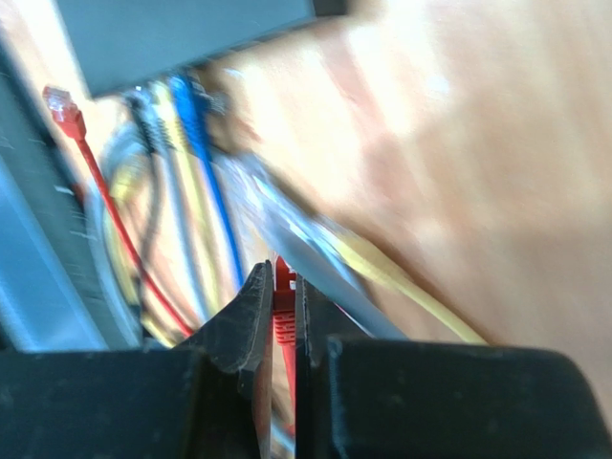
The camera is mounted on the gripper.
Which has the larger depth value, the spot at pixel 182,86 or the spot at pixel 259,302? The spot at pixel 182,86.
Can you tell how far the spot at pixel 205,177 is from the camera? 22.9 cm.
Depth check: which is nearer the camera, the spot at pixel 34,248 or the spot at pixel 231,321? The spot at pixel 231,321.
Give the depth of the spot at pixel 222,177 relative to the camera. 22.5 cm.
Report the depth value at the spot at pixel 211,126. 21.3 cm.
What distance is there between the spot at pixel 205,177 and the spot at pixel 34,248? 34.3 cm.
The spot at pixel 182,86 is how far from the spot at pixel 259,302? 14.0 cm.
